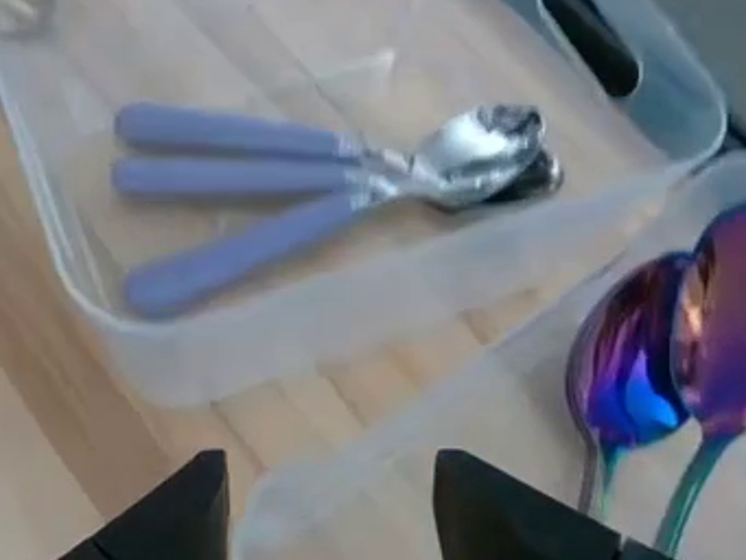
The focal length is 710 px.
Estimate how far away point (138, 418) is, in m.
0.229
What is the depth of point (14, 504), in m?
0.215
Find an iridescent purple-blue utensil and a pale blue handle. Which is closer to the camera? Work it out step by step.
Iridescent purple-blue utensil: at (740, 348), depth ≈ 19.6 cm
Pale blue handle: at (152, 123), depth ≈ 26.6 cm
Depths: 19.6 < 26.6
Closer: iridescent purple-blue utensil
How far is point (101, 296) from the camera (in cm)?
24.5
